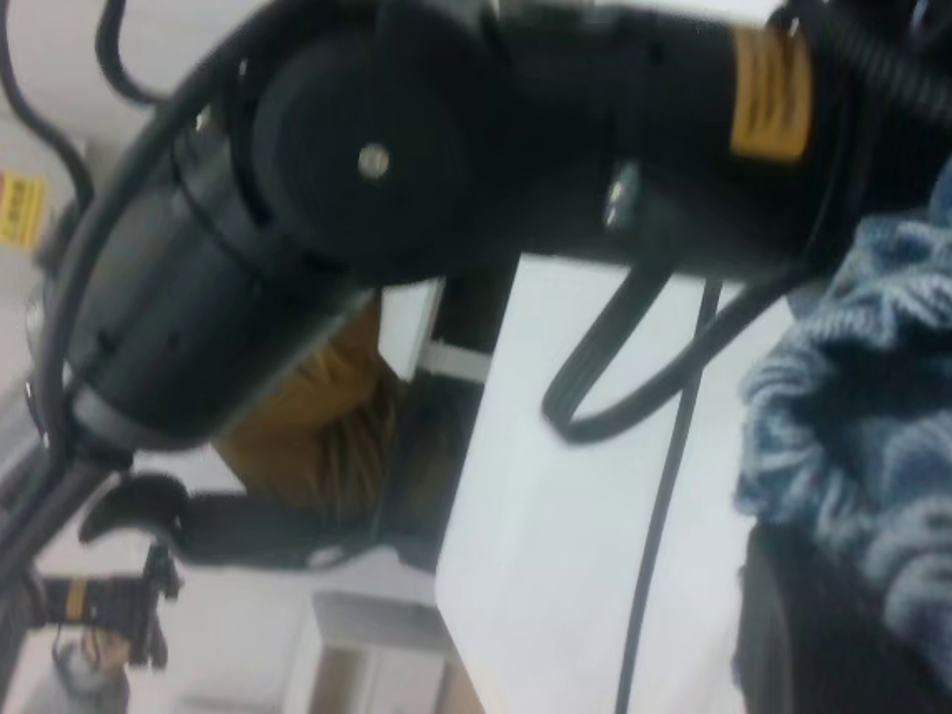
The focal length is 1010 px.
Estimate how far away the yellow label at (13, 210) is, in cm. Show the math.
Real size ≈ 21.9 cm
Edge pixels: (6, 244), (22, 175)
Apparent size = sqrt((22 - 6)^2 + (244 - 175)^2) = 71 px
Distance = focal length * real size / apparent size = 1010 * 21.9 / 71 = 311.5 cm
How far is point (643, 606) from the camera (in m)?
0.53
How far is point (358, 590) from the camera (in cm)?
338.5
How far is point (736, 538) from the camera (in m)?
0.46
